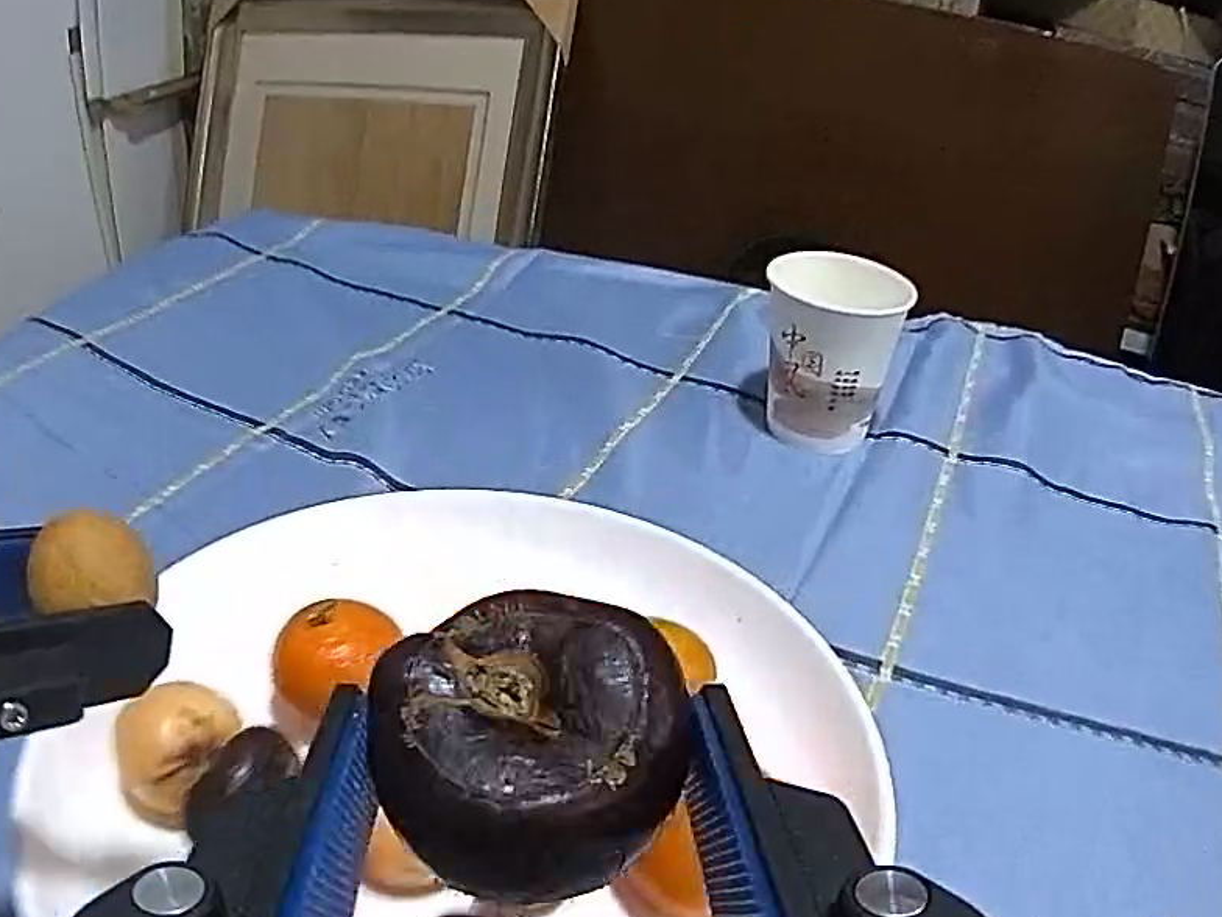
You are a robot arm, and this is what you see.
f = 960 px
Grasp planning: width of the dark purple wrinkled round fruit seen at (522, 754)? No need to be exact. 4 centimetres
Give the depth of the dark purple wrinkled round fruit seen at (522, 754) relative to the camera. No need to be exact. 11 centimetres
